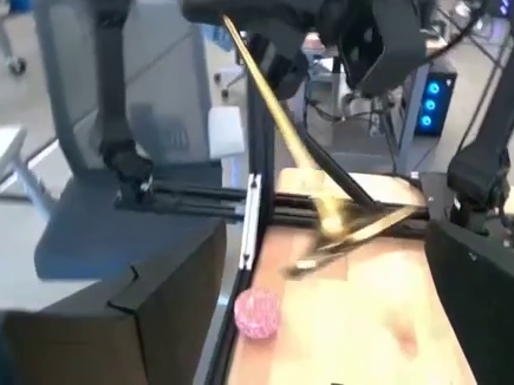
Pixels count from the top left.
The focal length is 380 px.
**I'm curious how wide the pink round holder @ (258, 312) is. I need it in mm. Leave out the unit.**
60

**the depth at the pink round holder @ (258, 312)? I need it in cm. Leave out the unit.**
49.9

